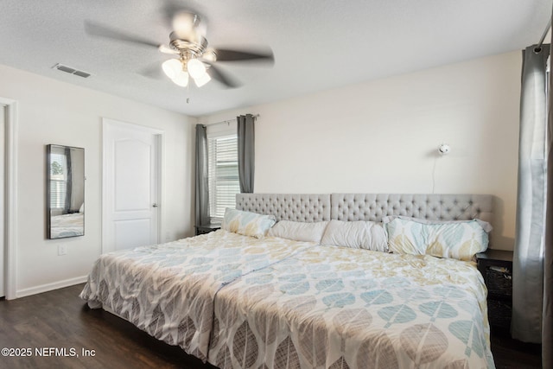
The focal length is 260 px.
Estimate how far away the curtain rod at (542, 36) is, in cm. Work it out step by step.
Opposite edges: (551, 21), (535, 51)
Physical size ≈ 27.9 cm
Apparent size = √((551 - 535)² + (51 - 21)²) = 34 px
Depth = focal length · physical size / apparent size = 260 · 27.9 / 34 = 213.4 cm
